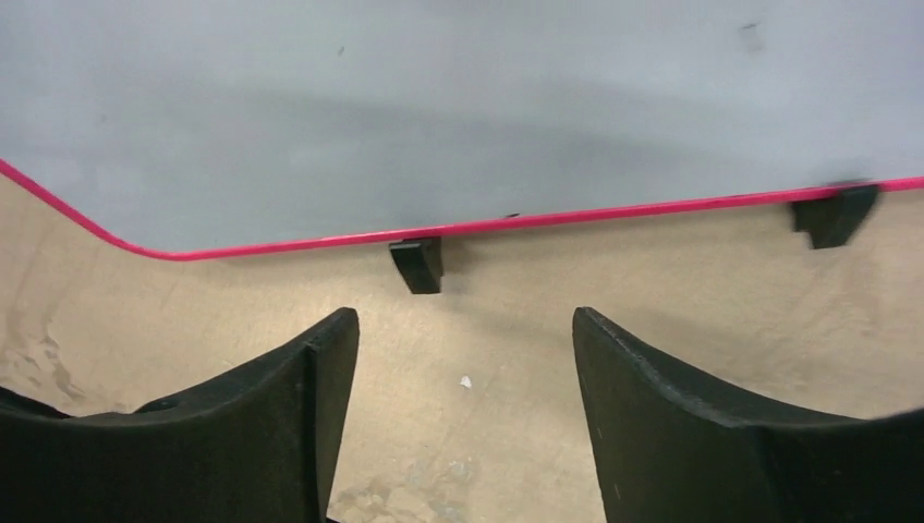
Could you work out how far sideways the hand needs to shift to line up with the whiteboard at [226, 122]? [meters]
left: 0.071 m
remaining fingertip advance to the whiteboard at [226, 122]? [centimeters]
4.0 cm
